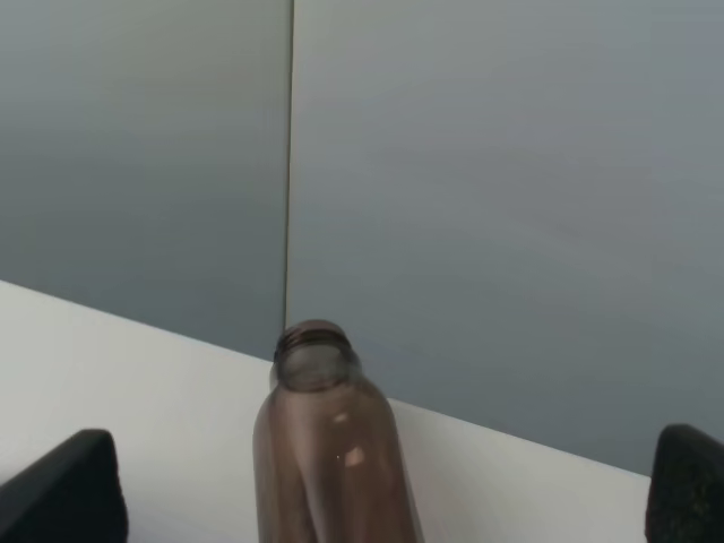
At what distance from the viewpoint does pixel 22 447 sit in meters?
0.312

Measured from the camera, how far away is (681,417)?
446 millimetres
